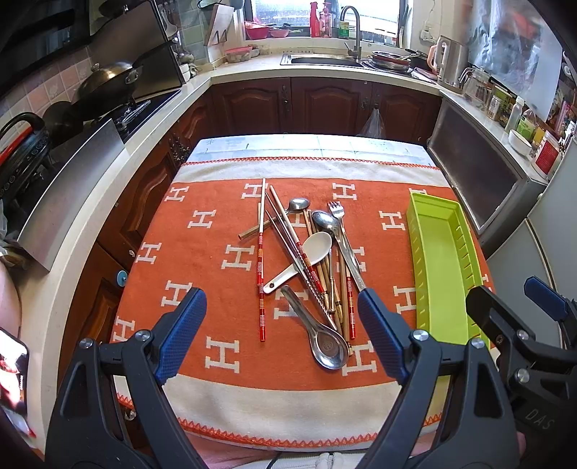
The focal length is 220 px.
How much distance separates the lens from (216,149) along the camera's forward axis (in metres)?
0.55

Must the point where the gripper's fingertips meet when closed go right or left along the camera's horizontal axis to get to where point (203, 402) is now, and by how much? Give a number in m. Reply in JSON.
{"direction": "left", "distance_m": 0.101}

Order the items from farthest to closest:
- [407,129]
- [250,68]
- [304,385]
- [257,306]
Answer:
[407,129] > [250,68] > [257,306] > [304,385]

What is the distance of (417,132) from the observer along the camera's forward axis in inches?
36.63

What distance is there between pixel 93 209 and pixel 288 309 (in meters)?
0.38

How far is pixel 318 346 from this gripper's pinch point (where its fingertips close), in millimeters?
172

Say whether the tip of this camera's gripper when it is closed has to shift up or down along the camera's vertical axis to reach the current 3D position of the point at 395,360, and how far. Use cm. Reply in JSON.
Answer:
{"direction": "down", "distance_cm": 1.7}

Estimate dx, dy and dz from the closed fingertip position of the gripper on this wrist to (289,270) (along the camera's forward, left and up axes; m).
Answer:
(0.186, -0.011, -0.027)

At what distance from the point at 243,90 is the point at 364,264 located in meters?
0.89

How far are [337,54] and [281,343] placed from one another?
1513mm

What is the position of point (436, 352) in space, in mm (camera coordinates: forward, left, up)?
(58, -58, -47)

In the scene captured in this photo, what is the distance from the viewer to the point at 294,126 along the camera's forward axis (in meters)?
0.97

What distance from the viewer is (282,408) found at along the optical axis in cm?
20.2

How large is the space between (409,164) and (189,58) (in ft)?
3.62

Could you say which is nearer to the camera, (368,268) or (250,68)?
(368,268)

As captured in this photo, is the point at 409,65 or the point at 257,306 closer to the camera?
the point at 257,306

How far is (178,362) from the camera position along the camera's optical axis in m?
0.07

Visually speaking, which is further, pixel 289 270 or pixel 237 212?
pixel 237 212

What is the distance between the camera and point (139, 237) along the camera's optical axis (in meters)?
0.47

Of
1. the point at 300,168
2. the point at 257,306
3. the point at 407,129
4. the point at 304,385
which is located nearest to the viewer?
the point at 304,385

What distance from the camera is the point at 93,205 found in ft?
1.00

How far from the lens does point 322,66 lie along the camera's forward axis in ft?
2.48

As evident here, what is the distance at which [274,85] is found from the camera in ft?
2.68

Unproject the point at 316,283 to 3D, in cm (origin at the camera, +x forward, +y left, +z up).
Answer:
(29.1, -4.5, -7.6)

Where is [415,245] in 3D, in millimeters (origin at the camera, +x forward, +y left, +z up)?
(311, -215, -30)

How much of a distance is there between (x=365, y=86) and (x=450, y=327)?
3.129 feet

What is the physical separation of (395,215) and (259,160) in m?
0.32
